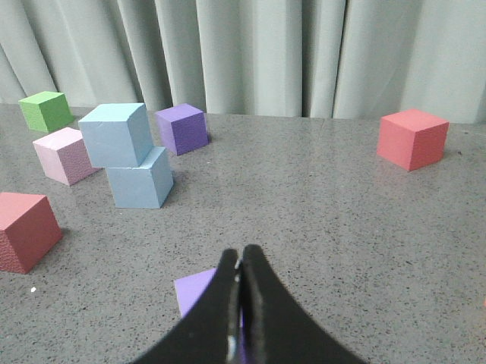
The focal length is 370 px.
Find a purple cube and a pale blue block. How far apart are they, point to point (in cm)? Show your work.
Purple cube: pixel (181, 123), depth ≈ 59.0 cm
Pale blue block: pixel (115, 129), depth ≈ 43.2 cm
Gap in the image plane ≈ 5.7 cm
Depth gap = 59.0 − 43.2 = 15.8 cm
Total distance = √(gap in the image plane² + depth gap²) = √(5.7² + 15.8²) = 16.8 cm
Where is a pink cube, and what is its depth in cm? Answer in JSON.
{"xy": [412, 134], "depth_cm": 48.8}
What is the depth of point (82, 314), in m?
0.347
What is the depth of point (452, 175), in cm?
49.8
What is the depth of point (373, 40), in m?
0.617
